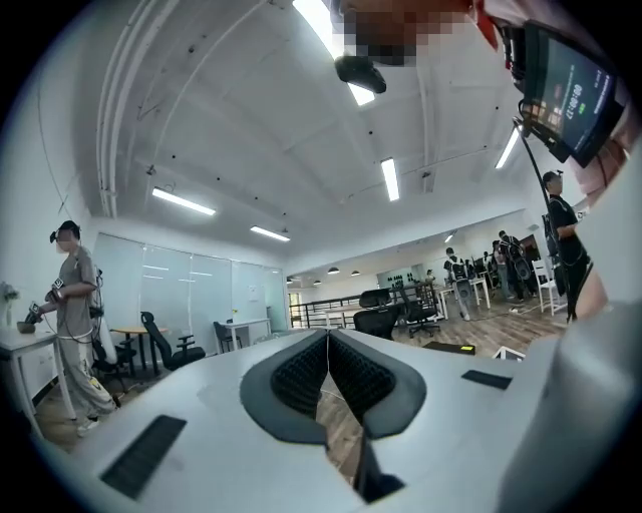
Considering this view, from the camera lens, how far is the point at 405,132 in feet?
7.10

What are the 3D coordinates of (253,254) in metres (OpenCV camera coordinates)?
(-2.252, -0.035, 4.530)

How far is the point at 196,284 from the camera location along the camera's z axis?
2.81 metres

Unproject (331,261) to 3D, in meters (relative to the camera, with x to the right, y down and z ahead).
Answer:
(0.217, 0.154, 4.702)

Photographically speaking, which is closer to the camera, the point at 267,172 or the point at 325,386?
the point at 325,386

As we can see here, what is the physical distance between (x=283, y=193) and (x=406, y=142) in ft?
9.95

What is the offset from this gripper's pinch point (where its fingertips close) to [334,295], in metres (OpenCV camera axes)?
(0.391, 1.512, 5.835)

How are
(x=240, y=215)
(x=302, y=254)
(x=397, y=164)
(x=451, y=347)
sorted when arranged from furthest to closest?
1. (x=302, y=254)
2. (x=240, y=215)
3. (x=397, y=164)
4. (x=451, y=347)

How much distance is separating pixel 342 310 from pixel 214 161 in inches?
164.65

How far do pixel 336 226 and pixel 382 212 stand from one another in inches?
59.00

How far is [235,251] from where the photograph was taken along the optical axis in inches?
156.18

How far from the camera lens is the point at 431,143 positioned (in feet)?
7.37

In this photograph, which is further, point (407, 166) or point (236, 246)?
point (236, 246)

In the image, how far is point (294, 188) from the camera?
3.50 meters

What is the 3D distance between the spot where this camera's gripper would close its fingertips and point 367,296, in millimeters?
1365

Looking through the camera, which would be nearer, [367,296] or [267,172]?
[367,296]

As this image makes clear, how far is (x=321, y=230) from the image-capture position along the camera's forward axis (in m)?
5.10

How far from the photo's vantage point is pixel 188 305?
8.229ft

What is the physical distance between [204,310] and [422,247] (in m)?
7.22

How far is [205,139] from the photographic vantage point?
1.81m

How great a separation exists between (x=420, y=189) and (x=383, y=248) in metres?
2.04

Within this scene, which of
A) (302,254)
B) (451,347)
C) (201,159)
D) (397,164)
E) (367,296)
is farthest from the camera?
(302,254)

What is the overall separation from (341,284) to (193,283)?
4.95 m

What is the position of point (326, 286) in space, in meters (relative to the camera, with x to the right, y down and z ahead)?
(0.077, 1.191, 5.926)

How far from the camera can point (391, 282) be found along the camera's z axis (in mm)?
5652

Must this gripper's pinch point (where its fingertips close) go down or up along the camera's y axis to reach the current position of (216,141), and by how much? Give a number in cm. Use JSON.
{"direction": "up", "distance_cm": 205.9}

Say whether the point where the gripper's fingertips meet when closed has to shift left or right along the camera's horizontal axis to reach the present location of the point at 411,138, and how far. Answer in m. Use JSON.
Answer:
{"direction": "right", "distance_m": 1.693}
